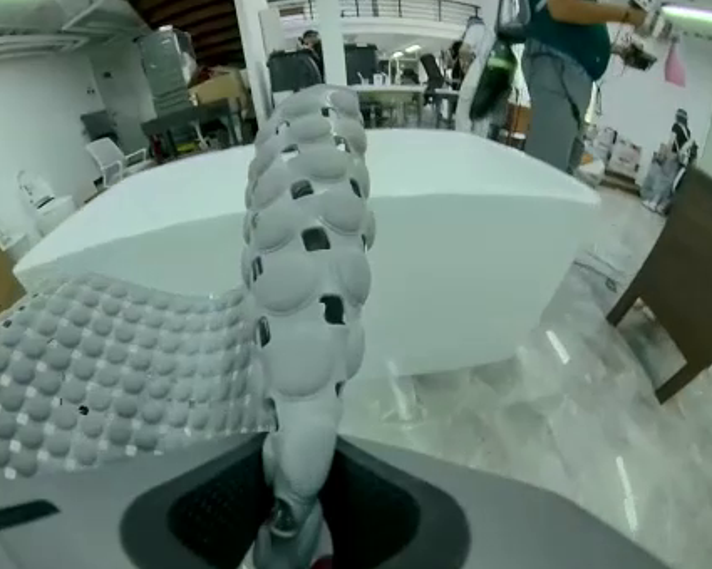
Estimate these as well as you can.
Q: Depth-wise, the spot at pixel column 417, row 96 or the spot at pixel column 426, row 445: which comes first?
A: the spot at pixel column 426, row 445
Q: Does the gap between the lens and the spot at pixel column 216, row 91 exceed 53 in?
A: yes
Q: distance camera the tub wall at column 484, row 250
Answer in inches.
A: 19.1 in
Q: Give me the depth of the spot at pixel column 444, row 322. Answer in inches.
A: 25.1 in
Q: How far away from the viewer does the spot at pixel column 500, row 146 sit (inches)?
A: 31.9 in
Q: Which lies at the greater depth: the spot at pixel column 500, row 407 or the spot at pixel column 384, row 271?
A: the spot at pixel column 500, row 407
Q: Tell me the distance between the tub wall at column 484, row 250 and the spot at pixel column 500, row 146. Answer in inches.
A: 23.1 in
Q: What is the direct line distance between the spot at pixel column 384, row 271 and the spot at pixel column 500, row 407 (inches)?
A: 23.7 in
